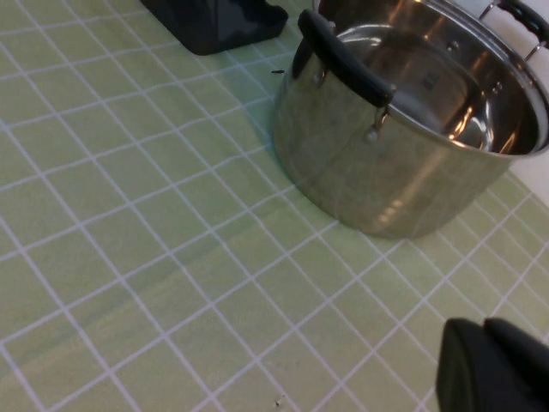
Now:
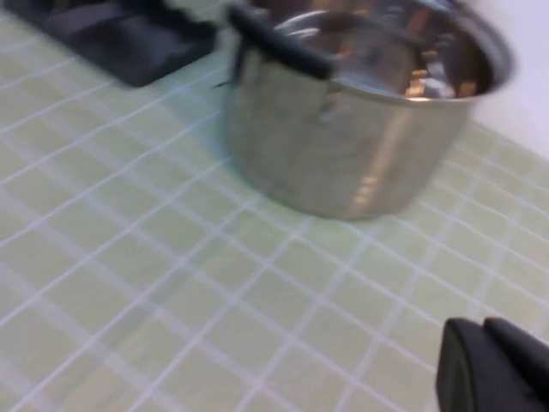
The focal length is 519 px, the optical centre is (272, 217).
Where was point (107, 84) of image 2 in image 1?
[175, 43]
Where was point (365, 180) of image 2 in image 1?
[394, 203]
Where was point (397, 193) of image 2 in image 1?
[421, 222]
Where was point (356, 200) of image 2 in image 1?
[380, 218]
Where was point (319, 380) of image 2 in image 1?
[309, 373]
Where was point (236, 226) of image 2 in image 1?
[266, 211]
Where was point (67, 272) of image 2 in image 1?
[107, 212]
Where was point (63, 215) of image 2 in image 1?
[113, 158]
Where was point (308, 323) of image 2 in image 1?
[311, 318]
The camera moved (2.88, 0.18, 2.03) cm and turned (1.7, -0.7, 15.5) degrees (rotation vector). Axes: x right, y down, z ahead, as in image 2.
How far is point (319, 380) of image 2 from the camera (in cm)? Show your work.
Same point in image 1: (309, 373)
Lens distortion: small
Corrected for the turn = (309, 373) rotated by (-1.7, 0.7, -15.5) degrees = (359, 373)
Disparity in x = 359 - 319 = 40 px
Pixels from centre = 359 - 272 = 87 px
Depth = (focal length * move right - pixels from centre * move ahead) / disparity = (519 * 2.88 - 87 * 2.03) / 40 = (1494.72 - 176.61) / 40 = 1318.11 / 40 = 33.0 cm
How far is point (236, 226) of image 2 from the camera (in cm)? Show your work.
Same point in image 1: (266, 211)
Lens distortion: small
Corrected for the turn = (266, 211) rotated by (-1.7, 0.7, -15.5) degrees = (273, 227)
Disparity in x = 273 - 236 = 37 px
Pixels from centre = 273 - 272 = 1 px
Depth = (focal length * move right - pixels from centre * move ahead) / disparity = (519 * 2.88 - 1 * 2.03) / 37 = (1494.72 - 2.03) / 37 = 1492.69 / 37 = 40.3 cm
